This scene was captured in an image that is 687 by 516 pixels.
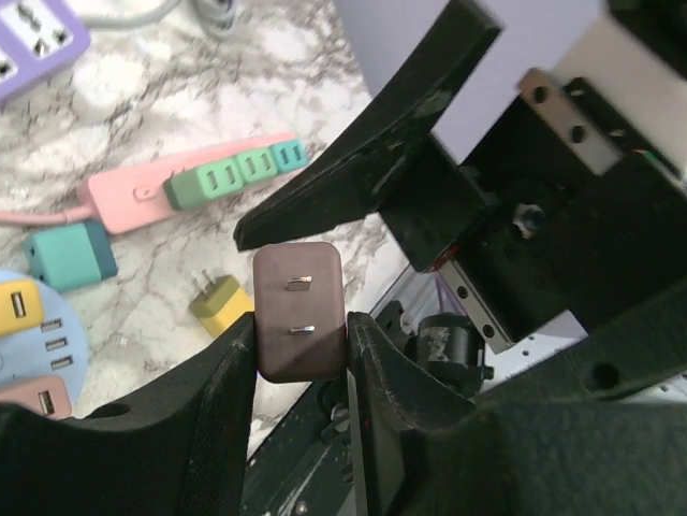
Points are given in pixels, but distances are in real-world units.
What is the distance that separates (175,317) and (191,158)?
13.3cm

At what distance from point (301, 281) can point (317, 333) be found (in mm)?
16

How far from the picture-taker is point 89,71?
1.157ft

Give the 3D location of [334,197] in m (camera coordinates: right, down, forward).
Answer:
(-0.004, -0.025, 0.191)

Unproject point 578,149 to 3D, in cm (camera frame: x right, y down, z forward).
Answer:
(8.0, -3.7, 16.1)

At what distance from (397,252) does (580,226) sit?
19.78 inches

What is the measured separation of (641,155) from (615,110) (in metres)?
0.02

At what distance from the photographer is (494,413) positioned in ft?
0.11

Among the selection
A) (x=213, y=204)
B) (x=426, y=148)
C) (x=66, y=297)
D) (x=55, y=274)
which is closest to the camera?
(x=426, y=148)

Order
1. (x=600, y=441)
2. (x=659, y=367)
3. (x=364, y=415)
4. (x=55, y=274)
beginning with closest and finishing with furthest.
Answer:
(x=600, y=441) → (x=364, y=415) → (x=659, y=367) → (x=55, y=274)

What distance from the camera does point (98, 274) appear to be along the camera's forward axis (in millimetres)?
304

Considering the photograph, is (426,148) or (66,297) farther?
(66,297)

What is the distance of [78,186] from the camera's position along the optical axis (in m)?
0.33

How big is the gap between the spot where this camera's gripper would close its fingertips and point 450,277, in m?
0.09

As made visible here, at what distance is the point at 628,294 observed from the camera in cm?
15.0

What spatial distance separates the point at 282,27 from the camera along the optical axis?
0.55m

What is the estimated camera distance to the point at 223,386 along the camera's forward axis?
0.09m

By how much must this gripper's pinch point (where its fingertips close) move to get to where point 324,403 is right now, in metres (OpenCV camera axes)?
(-0.007, 0.132, 0.336)

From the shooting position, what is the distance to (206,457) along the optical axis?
0.238ft

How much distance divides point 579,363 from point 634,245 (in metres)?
0.04

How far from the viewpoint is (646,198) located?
0.464ft

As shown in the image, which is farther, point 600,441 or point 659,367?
point 659,367

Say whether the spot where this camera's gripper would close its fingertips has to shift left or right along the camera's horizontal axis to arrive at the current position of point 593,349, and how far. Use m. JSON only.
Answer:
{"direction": "right", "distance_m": 0.085}

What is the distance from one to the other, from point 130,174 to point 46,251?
82 mm

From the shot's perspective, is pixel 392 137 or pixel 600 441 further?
pixel 392 137

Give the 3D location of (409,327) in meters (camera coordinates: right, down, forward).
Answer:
(0.088, 0.093, 0.625)

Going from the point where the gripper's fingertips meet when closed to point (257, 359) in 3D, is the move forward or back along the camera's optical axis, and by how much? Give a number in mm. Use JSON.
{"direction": "back", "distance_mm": 22}
